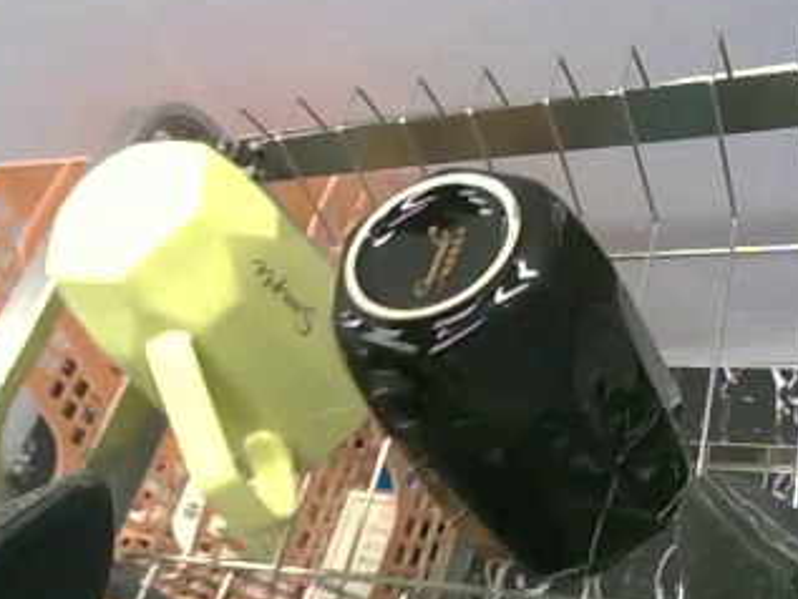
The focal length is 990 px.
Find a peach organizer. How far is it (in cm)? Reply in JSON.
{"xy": [328, 215], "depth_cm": 56.4}
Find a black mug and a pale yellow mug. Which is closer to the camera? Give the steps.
Black mug: pixel (494, 343), depth ≈ 23.4 cm
Pale yellow mug: pixel (182, 268), depth ≈ 30.2 cm
Compare the depths: 23.4 < 30.2
Closer to the camera: black mug
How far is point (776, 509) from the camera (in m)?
0.122
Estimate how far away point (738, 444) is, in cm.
67.9
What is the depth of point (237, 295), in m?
0.314
